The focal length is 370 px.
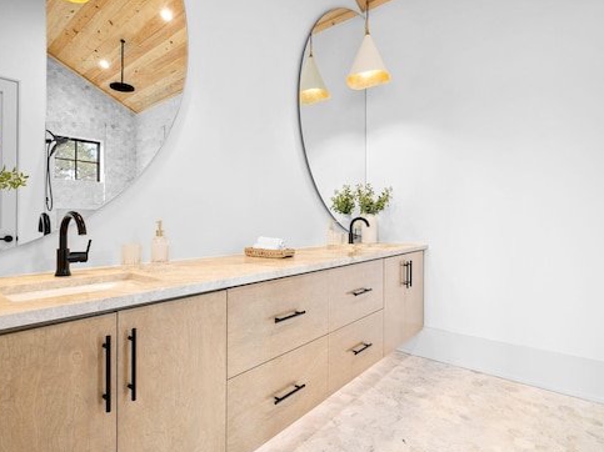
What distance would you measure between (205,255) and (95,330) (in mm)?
951

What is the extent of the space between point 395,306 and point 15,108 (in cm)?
212

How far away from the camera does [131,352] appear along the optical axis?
3.00 ft

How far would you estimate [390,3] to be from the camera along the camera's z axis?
118 inches

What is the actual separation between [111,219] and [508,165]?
241cm

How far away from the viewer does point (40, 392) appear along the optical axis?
77 cm

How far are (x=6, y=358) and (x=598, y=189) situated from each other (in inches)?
111

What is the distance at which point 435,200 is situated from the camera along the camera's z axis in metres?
2.79

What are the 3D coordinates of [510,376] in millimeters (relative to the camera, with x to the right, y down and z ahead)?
(1361, 987, 2490)

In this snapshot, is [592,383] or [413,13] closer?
[592,383]

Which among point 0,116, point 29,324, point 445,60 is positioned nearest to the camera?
point 29,324

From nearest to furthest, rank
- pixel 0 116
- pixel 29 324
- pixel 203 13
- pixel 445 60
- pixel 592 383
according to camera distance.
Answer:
1. pixel 29 324
2. pixel 0 116
3. pixel 203 13
4. pixel 592 383
5. pixel 445 60

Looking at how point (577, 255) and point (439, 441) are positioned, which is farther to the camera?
point (577, 255)

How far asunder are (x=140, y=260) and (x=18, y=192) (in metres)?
0.47

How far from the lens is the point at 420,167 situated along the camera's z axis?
9.34ft

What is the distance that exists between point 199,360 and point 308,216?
1.49 m

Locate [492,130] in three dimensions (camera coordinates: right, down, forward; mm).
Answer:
(1284, -651, 2565)

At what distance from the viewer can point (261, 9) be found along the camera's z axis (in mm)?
2087

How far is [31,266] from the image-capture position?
123cm

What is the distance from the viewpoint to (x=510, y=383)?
7.99 feet

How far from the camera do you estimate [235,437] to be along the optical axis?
120cm

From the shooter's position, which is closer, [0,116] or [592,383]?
[0,116]

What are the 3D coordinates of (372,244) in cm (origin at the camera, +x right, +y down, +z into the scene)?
(51, 13, 276)
